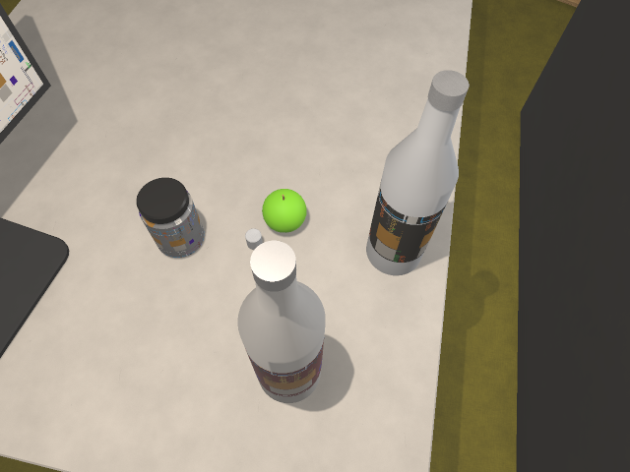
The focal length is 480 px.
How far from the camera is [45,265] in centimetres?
63.1

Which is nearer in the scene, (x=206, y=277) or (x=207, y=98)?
(x=206, y=277)

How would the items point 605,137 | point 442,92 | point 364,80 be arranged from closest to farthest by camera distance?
point 442,92 → point 364,80 → point 605,137

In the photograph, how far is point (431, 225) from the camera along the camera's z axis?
53.6 centimetres

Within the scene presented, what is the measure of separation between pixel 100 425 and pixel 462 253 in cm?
108.8

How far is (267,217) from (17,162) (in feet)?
1.33

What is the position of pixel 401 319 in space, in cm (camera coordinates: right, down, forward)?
(11.0, 10.6, 61.1)

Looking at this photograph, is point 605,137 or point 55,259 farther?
point 605,137

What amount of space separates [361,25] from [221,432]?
2.383ft

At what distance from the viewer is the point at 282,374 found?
431 millimetres

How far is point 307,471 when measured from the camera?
52.5 centimetres

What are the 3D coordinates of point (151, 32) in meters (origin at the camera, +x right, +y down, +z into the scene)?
(-0.296, -0.368, 0.868)

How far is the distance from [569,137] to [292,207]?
88.6cm

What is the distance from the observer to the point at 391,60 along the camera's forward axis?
840 mm

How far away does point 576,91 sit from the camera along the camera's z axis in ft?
3.93

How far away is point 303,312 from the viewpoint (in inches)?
14.84

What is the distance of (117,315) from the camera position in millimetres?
609
